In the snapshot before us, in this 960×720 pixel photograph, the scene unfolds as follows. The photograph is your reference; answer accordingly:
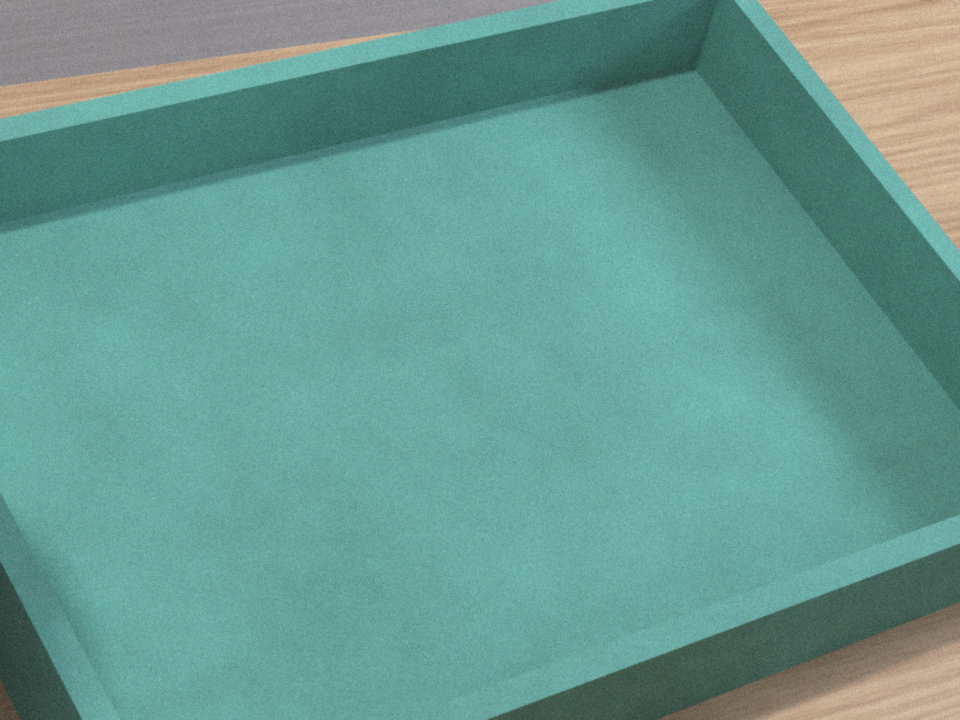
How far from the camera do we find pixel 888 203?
0.64 m

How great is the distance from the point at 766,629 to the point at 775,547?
0.155ft

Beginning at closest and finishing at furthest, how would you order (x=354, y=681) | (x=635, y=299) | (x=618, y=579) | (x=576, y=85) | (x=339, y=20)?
(x=354, y=681) → (x=618, y=579) → (x=635, y=299) → (x=576, y=85) → (x=339, y=20)

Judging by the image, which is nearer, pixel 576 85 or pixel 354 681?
pixel 354 681

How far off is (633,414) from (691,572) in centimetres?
4.6

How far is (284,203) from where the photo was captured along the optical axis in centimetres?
62.5

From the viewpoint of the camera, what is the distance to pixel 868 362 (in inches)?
25.15

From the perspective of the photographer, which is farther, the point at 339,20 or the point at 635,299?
the point at 339,20

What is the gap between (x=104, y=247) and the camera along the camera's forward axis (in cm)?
60.1

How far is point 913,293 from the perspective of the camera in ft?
2.10

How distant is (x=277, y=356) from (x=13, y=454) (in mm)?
69

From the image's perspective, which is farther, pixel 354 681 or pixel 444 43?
pixel 444 43

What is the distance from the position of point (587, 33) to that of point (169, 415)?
164 millimetres

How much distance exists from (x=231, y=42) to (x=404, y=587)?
355 millimetres

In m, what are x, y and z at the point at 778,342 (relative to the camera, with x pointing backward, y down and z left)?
(-0.636, -0.004, -0.075)

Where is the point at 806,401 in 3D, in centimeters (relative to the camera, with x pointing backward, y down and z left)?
(-62.5, 1.0, -8.0)

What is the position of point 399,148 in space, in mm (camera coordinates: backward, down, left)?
(-647, -54, 21)

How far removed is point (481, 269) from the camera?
62.7cm

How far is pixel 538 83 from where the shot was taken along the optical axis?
0.67m

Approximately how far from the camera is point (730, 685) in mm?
563

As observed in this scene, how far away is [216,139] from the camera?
61.5cm

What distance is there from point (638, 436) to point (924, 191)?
0.447 ft

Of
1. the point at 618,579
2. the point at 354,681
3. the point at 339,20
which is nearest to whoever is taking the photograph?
the point at 354,681
